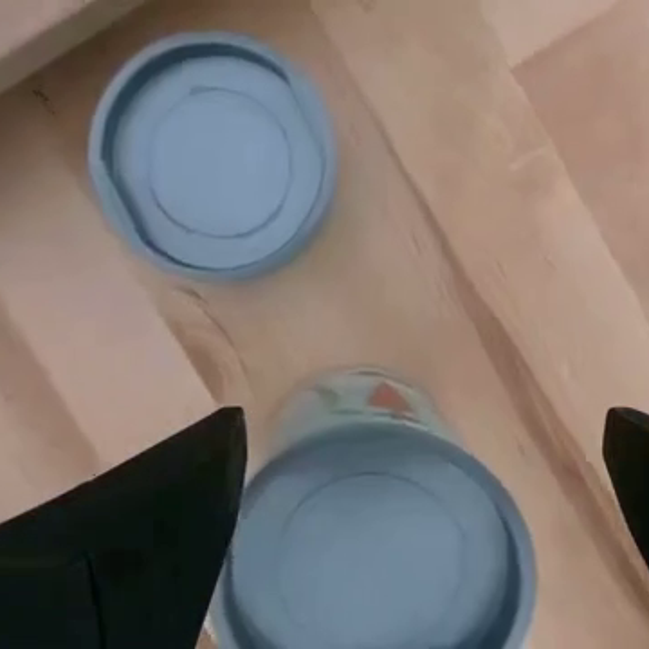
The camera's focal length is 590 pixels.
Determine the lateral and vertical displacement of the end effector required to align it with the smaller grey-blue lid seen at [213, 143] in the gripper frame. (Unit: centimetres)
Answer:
To line the gripper up with the smaller grey-blue lid seen at [213, 143] in its own frame, it should move 5.5 centimetres left and 4.7 centimetres up.
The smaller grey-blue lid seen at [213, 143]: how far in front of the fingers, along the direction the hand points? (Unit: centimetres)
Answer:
Close to 6.8 centimetres.
